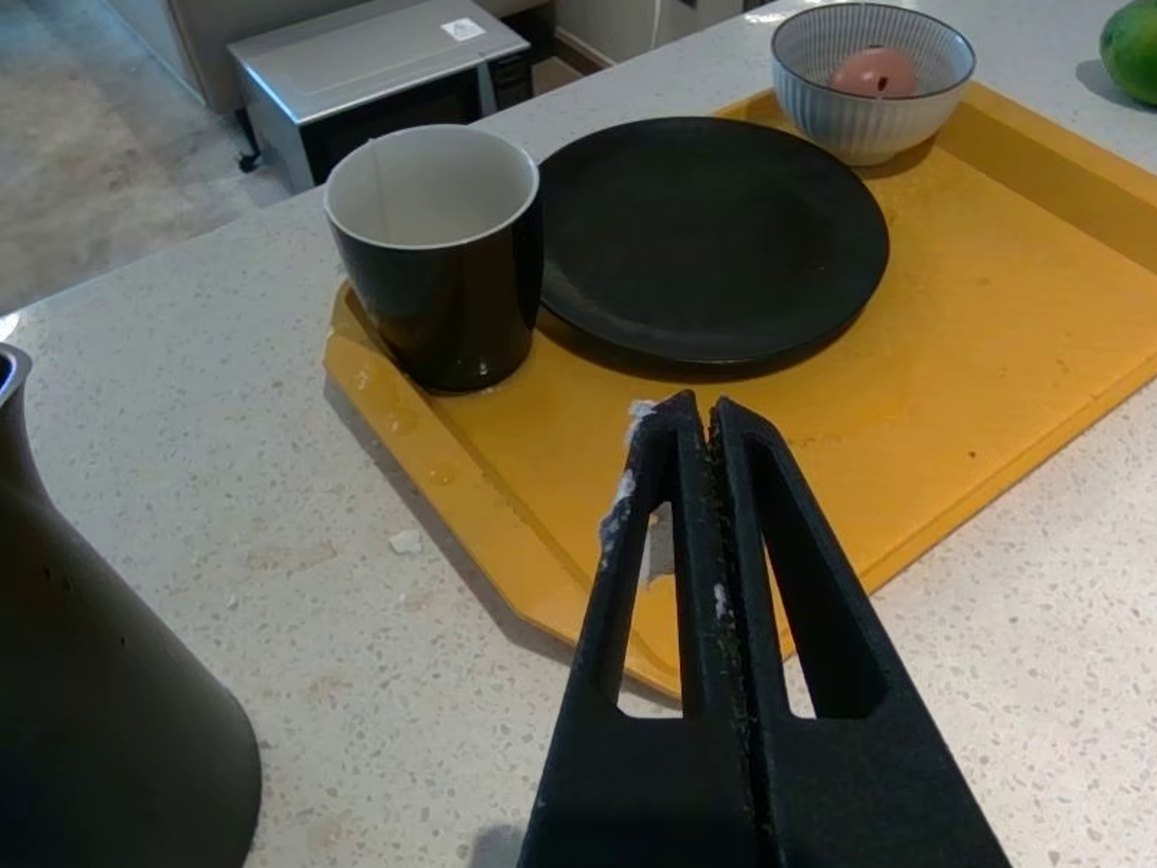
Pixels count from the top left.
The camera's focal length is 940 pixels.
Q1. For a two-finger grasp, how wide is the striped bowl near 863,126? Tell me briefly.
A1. From the image, the width of the striped bowl near 863,126 is estimated at 114 mm.

